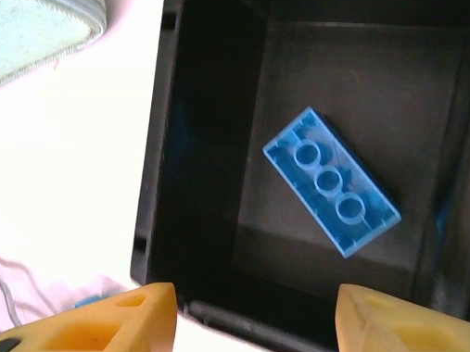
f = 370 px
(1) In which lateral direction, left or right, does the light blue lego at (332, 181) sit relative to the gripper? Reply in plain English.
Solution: Pretty sure it's right.
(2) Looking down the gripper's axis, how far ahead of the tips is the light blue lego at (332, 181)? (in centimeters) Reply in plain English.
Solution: Still 8.2 centimetres.
